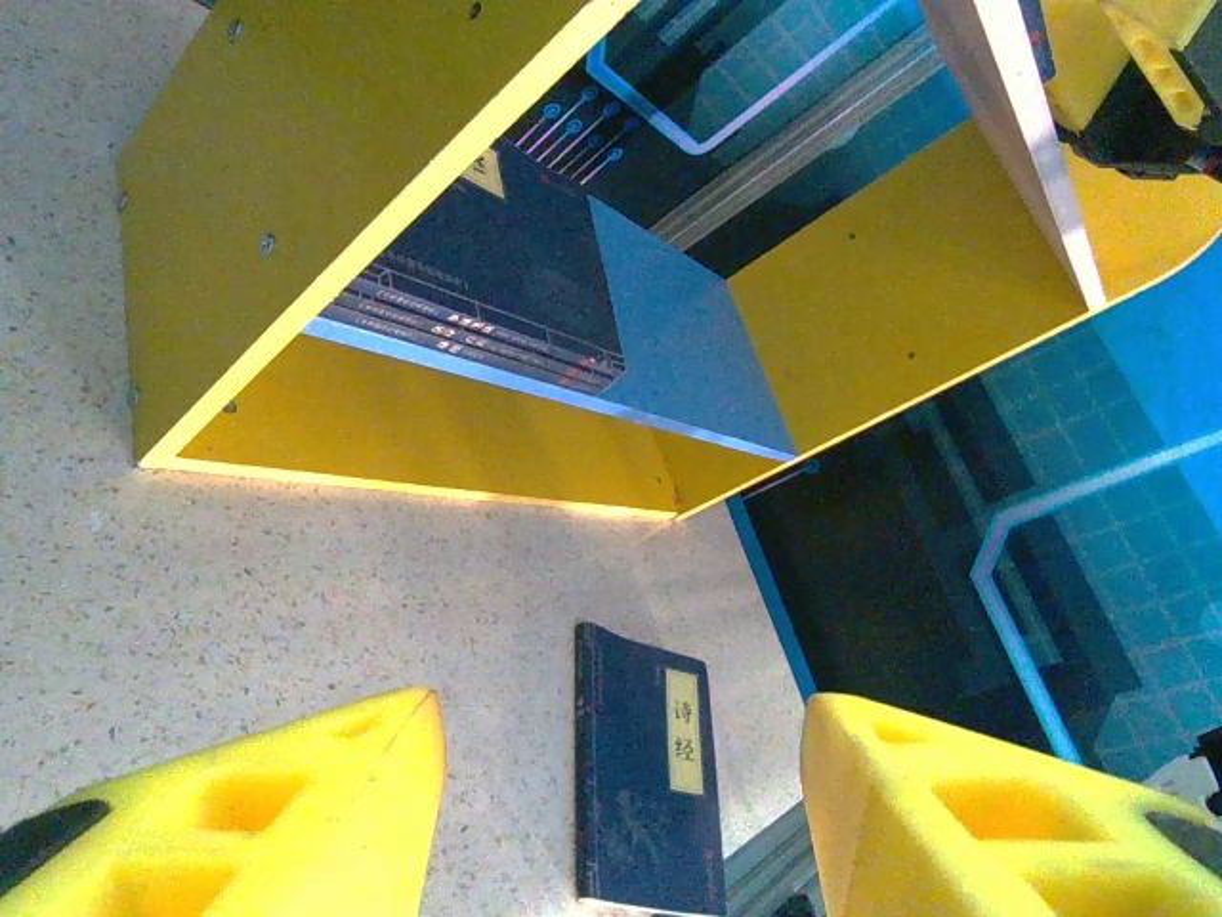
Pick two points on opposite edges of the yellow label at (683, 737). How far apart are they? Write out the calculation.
Physical size ≈ 9.2 cm
Endpoints: (681, 670), (686, 791)
Apparent size = √((686 - 681)² + (791 - 670)²) = 121 px
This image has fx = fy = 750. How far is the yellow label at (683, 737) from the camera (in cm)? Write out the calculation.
Distance from the camera = focal length × physical size / apparent size = 750 × 9.2 / 121 = 57.0 cm
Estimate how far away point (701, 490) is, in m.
0.746
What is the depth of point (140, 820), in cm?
6.0
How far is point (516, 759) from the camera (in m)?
0.463
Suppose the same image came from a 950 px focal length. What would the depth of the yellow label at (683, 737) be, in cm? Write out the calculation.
Distance from the camera = focal length × physical size / apparent size = 950 × 9.2 / 121 = 72.2 cm
